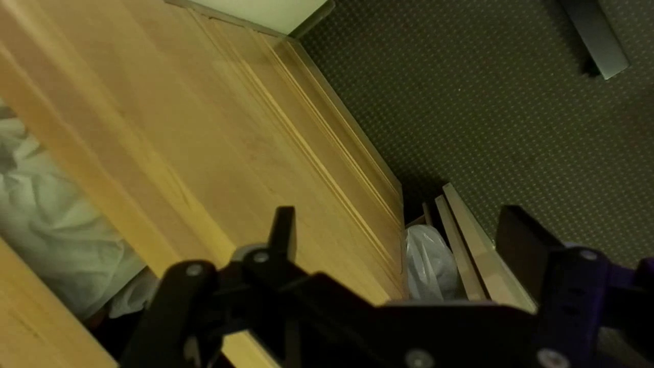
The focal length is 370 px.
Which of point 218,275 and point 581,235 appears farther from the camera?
point 581,235

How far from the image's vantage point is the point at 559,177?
52.99 inches

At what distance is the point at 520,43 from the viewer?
4.073ft

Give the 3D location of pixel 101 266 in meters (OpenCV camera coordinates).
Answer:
(-0.169, 0.060, 0.278)

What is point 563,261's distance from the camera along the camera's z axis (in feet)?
0.384

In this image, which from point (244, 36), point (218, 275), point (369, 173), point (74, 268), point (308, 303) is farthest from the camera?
point (369, 173)

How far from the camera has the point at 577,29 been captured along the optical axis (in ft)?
3.771

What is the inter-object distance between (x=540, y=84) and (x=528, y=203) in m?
0.429

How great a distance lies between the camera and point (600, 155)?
1302 mm

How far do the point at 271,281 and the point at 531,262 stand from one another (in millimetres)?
95

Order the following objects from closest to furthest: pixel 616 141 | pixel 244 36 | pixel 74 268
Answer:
pixel 74 268 → pixel 244 36 → pixel 616 141

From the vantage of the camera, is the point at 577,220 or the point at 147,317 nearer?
the point at 147,317

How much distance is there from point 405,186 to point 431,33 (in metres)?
0.552

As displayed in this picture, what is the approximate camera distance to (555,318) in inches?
3.24

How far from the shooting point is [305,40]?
1351mm

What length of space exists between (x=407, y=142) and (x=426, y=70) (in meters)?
0.262

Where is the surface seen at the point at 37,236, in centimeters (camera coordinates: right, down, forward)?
(-20.0, 3.5, 25.8)

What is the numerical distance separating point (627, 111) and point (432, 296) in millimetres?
984

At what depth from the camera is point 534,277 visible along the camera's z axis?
0.442 ft

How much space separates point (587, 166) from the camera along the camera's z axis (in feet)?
4.329

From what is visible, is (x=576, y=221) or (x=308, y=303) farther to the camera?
(x=576, y=221)

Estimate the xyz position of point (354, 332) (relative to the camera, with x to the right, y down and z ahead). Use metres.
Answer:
(0.005, 0.031, 0.078)

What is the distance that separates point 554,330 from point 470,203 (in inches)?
56.58
